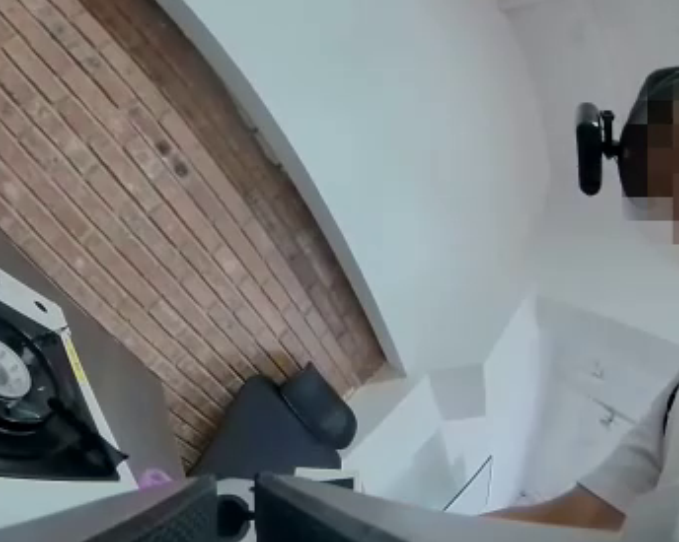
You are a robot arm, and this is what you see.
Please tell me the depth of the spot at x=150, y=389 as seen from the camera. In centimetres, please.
59.5 centimetres
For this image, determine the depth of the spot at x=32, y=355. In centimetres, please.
17.6 centimetres
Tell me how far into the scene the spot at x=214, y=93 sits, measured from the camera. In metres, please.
0.725 metres
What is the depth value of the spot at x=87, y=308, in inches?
22.5 inches
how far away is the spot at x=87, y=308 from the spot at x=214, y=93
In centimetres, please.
67.4 centimetres
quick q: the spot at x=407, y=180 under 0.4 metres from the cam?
no
